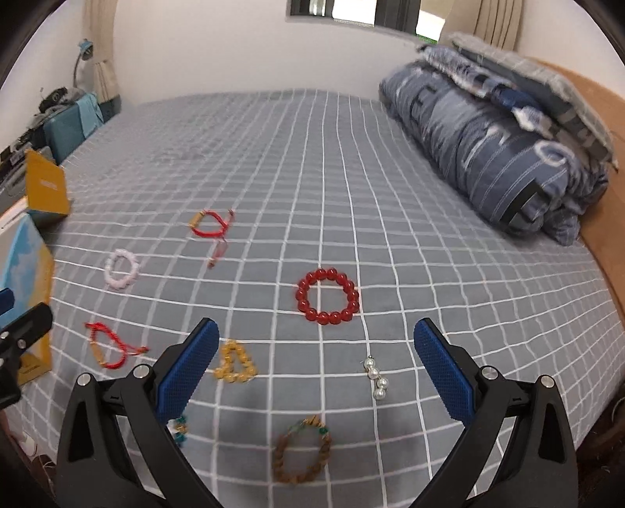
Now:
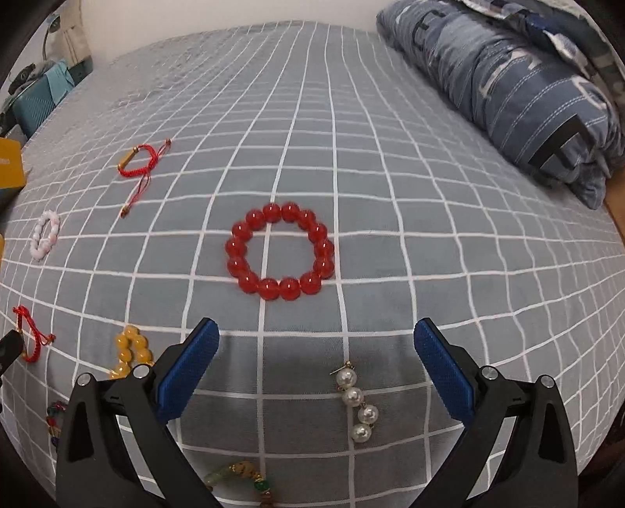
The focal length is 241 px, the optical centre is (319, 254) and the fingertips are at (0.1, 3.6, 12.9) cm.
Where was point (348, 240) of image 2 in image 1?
[366, 290]
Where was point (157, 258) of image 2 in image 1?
[247, 298]
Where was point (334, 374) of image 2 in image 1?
[362, 362]
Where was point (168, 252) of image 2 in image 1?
[255, 295]
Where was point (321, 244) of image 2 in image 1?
[351, 293]
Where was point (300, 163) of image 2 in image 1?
[333, 240]
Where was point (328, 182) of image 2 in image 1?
[352, 255]
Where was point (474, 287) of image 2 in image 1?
[443, 315]
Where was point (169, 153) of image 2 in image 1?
[234, 222]
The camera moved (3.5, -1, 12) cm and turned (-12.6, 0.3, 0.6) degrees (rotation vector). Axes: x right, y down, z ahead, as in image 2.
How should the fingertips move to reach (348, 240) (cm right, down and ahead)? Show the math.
Match in image 1: (366, 290)
Lens distortion: too large to triangulate
Depth by eye ≈ 16.9 cm
Right of the camera = (x − centre x) × depth ÷ focal length = (348 − 319) × 16.9 ÷ 241 = 2.0 cm
Down from the camera = (y − centre y) × depth ÷ focal length = (240 − 254) × 16.9 ÷ 241 = -1.0 cm
From the fingertips = (right, down, depth) − fingertips = (2.0, -1.0, 16.9) − (0.1, 3.6, 12.9) = (1.9, -4.6, 4.0) cm
Is that point where the fingertips would close? no
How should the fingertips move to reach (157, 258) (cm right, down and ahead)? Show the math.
Match in image 1: (247, 298)
Lens distortion: too large to triangulate
Depth by eye ≈ 14.7 cm
Right of the camera ≈ -11.8 cm
Down from the camera ≈ 0.3 cm
From the fingertips = (right, down, depth) − fingertips = (-11.8, 0.3, 14.7) − (0.1, 3.6, 12.9) = (-11.9, -3.3, 1.8) cm
Is that point where the fingertips would close? no
